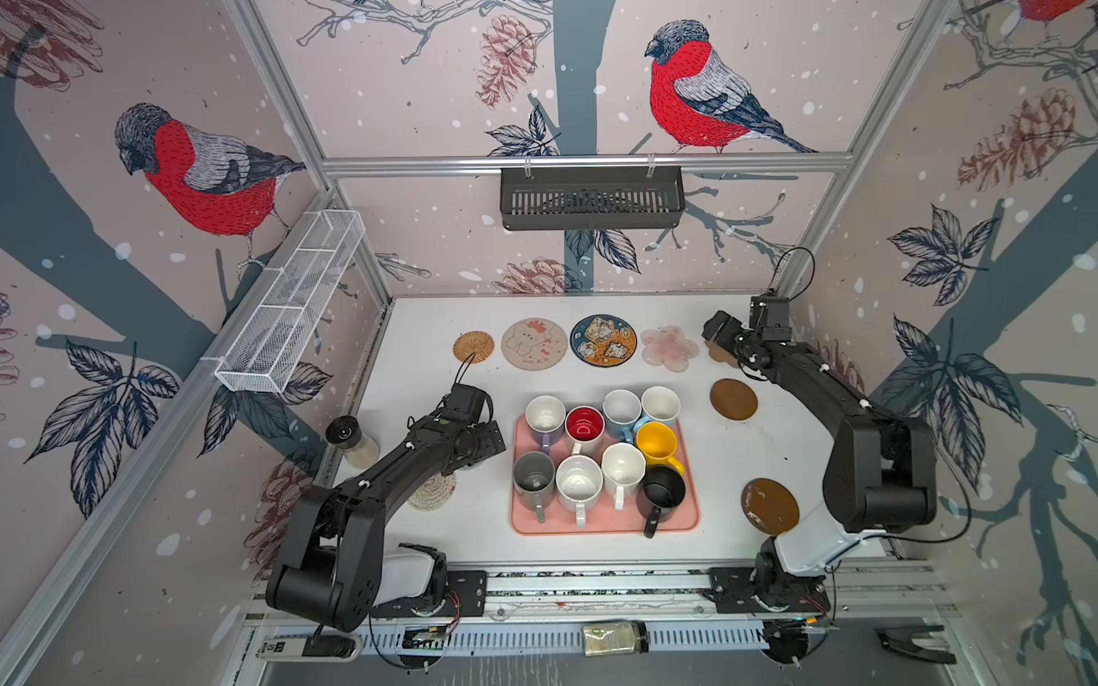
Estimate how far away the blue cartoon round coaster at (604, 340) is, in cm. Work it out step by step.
Actual span ≈ 18.2 cm
Opposite edges: (571, 340), (638, 340)
Apparent span = 638 - 571 = 67 px
Focal length ≈ 420 px
Distance = focal length · actual span / apparent span = 420 · 18.2 / 67 = 114.1 cm
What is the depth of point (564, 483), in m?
0.867
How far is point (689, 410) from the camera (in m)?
0.991
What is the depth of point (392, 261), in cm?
118.7
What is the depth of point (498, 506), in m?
0.851
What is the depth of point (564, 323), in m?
1.169
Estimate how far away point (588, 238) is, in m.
1.143
